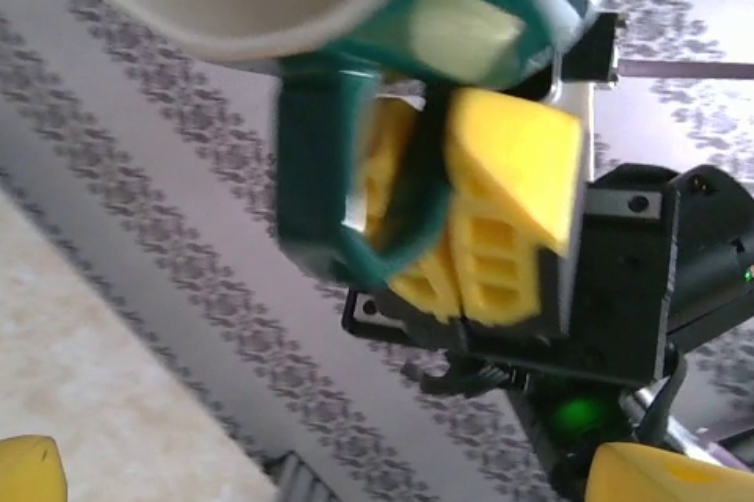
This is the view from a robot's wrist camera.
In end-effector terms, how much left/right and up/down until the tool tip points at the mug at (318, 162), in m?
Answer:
0.001 to the left; 0.041 up
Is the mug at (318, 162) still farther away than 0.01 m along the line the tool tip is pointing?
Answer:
Yes
